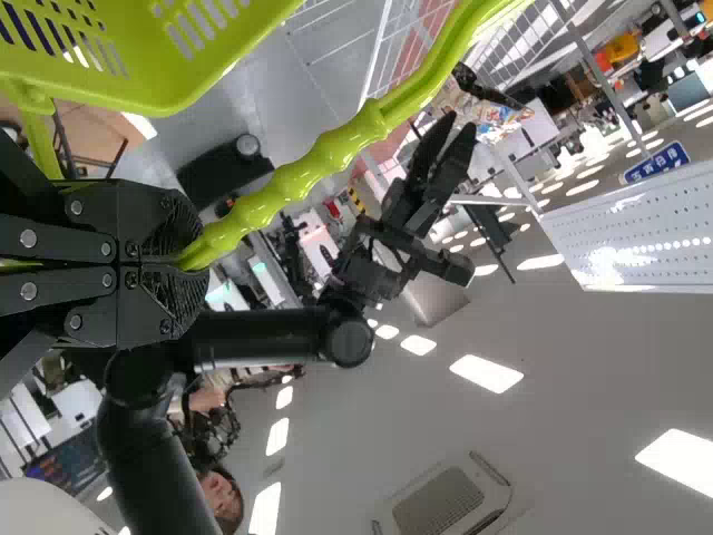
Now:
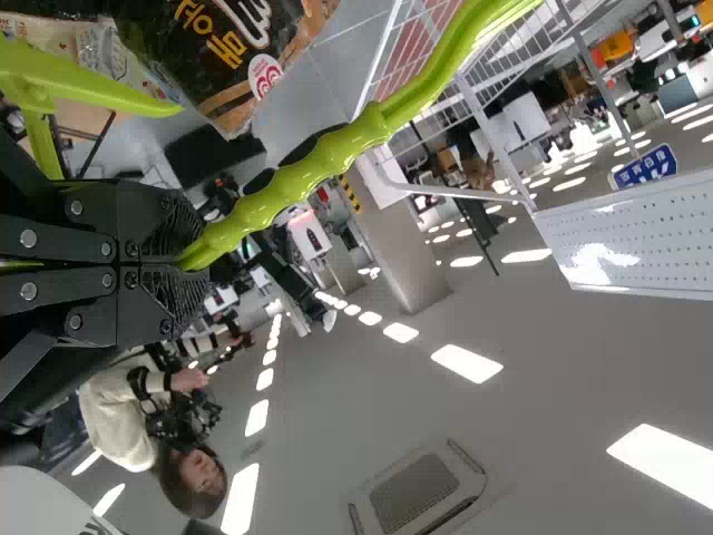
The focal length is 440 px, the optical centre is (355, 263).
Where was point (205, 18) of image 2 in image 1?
moved
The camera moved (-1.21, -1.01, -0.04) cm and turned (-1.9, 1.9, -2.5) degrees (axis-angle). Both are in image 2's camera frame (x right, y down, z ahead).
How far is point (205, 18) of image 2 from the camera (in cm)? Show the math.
In image 1: it moved, so can't triangulate
Estimated depth ≈ 22.3 cm
